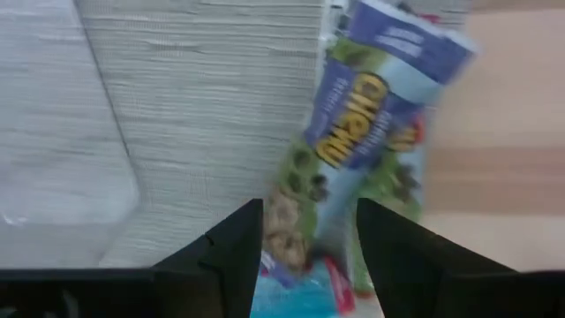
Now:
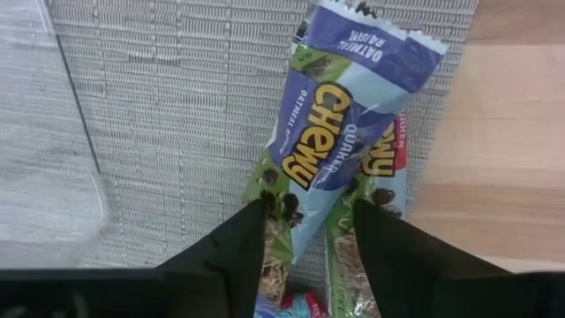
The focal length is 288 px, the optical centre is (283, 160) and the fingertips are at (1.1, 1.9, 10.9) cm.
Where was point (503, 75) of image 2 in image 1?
[504, 43]
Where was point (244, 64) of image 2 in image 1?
[265, 45]
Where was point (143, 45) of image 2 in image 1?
[165, 33]
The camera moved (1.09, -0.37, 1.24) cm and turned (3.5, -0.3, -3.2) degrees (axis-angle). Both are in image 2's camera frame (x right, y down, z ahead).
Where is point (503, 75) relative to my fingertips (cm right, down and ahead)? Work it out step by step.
In image 1: (504, 43)
Lens distortion: small
Without the rotation = (504, 43) rotated by (-3.5, 0.3, 3.2) degrees = (507, 75)
Shift in x = 507 - 503 = 4 px, too small to triangulate
Depth by eye ≈ 11.4 cm
Right of the camera = (x - centre x) · depth / focal length = (503 - 283) · 11.4 / 288 = 8.7 cm
Down from the camera = (y - centre y) · depth / focal length = (75 - 160) · 11.4 / 288 = -3.4 cm
From the fingertips = (right, down, depth) - fingertips = (8.7, -3.4, 11.4) - (1.1, 1.9, 10.9) = (7.6, -5.3, 0.5) cm
Would the fingertips close on that exact spot? no
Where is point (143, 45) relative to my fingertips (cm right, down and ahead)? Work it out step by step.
In image 1: (165, 33)
Lens distortion: small
Without the rotation = (165, 33) rotated by (-3.5, 0.3, 3.2) degrees = (176, 48)
Shift in x = 176 - 143 = 33 px
Pixels from centre = 176 - 283 = -107 px
Depth = (focal length · move right - pixels from centre · move ahead) / shift = (288 · 1.09 - (-107) · 1.24) / 33 = (313.92 - (-132.68)) / 33 = 446.6 / 33 = 13.5 cm
Right of the camera = (x - centre x) · depth / focal length = (143 - 283) · 13.5 / 288 = -6.6 cm
Down from the camera = (y - centre y) · depth / focal length = (45 - 160) · 13.5 / 288 = -5.4 cm
From the fingertips = (right, down, depth) - fingertips = (-6.6, -5.4, 13.5) - (1.1, 1.9, 10.9) = (-7.7, -7.3, 2.6) cm
Would the fingertips close on that exact spot? no
